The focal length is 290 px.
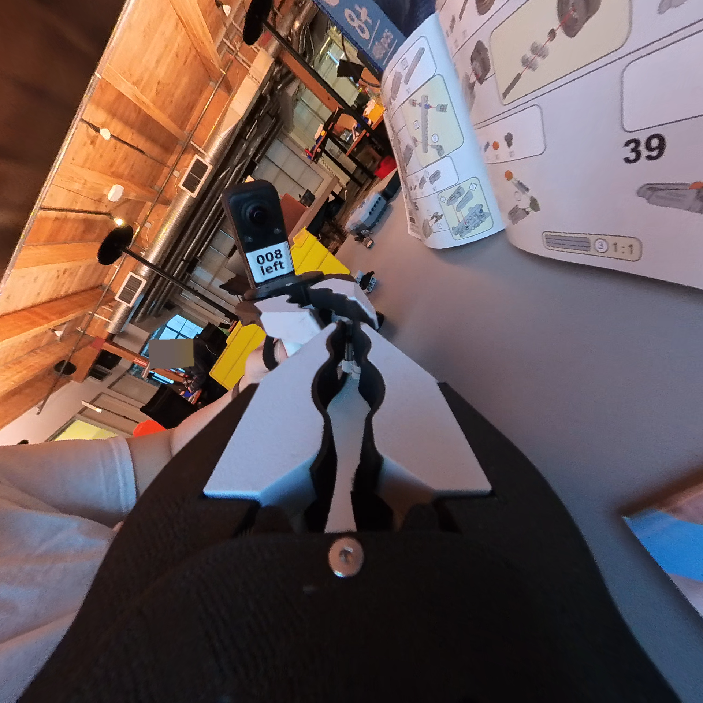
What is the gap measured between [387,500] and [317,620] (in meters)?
0.04

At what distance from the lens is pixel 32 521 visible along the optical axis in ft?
0.94

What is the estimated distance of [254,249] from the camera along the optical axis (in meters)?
0.26

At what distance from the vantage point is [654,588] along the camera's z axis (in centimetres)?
7.5

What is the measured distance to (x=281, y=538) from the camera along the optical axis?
0.173 ft

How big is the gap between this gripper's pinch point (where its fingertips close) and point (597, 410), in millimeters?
107

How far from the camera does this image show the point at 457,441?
0.08 m

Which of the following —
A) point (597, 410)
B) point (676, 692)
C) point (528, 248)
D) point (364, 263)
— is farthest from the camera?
point (364, 263)

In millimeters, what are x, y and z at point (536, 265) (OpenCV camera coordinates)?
(104, -49, 166)

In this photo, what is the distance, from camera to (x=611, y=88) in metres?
0.09

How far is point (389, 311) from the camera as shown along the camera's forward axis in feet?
0.96

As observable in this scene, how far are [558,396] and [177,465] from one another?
0.14 metres

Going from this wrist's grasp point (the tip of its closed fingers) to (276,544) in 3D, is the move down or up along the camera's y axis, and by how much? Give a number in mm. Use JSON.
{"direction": "down", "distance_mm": 47}

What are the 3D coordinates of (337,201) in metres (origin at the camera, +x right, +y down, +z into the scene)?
(-0.086, -0.896, 1.762)

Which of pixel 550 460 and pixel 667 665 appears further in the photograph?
pixel 550 460

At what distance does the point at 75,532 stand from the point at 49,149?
3120 mm

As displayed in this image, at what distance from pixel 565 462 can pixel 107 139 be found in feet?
18.41

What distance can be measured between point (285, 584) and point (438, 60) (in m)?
0.24

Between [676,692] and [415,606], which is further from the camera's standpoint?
[676,692]

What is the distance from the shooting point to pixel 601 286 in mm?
128

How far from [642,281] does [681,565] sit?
3.84 inches

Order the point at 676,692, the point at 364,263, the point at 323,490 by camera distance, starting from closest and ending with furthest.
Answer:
the point at 676,692, the point at 323,490, the point at 364,263

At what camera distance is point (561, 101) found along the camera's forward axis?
0.357 feet

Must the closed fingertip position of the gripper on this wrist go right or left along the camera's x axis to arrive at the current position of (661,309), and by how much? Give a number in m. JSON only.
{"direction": "right", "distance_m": 0.113}

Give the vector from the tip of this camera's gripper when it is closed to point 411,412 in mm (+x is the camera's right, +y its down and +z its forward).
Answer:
(19, 30, -69)

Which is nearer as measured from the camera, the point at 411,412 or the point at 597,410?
the point at 411,412

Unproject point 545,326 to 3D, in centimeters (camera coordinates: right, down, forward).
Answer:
(9.3, -1.2, 14.1)
